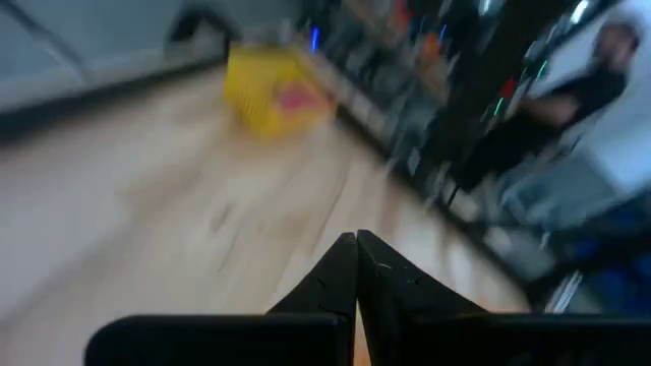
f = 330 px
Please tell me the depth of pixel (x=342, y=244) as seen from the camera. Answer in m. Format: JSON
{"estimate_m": 0.093}

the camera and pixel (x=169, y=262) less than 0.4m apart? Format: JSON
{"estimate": true}

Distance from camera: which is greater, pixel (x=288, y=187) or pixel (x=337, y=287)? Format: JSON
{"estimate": "pixel (x=288, y=187)"}

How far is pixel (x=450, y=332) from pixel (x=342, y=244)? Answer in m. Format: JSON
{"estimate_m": 0.052}

